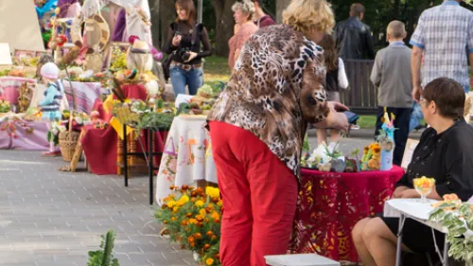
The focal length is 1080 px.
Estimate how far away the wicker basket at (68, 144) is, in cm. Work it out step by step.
Opposite edges: (73, 130), (64, 161)
Real span ≈ 38.0 cm
Apparent span = √((73 − 64)² + (161 − 130)²) = 32 px
Distance = focal length × real span ÷ apparent span = 1080 × 38.0 ÷ 32 = 1282.5 cm
